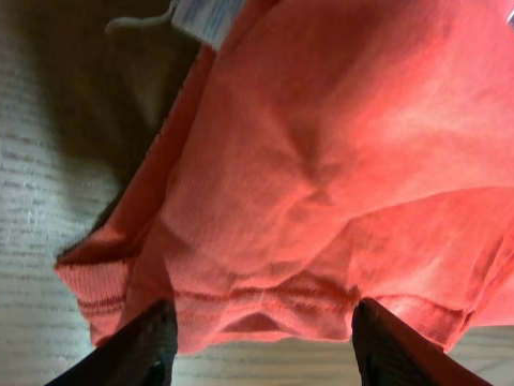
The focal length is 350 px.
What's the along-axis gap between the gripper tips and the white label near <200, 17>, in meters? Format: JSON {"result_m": 0.047}
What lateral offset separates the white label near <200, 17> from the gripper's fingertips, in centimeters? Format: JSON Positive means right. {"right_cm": -1.9}
